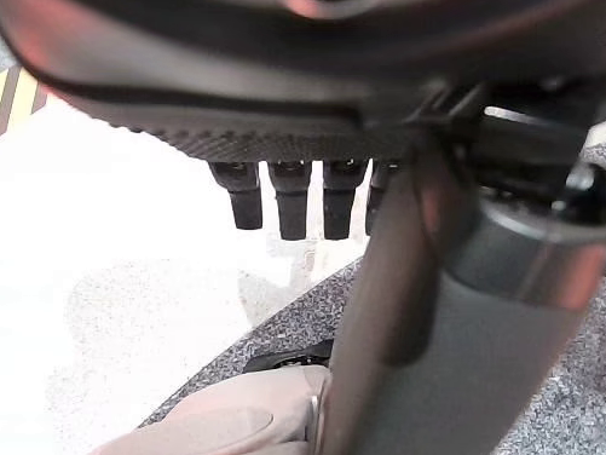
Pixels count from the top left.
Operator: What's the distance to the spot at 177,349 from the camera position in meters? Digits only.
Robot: 0.434
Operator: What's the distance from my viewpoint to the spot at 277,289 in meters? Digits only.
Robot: 0.457
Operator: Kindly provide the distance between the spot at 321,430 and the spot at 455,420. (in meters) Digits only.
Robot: 0.039
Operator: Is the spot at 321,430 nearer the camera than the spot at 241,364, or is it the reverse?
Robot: spot at 321,430
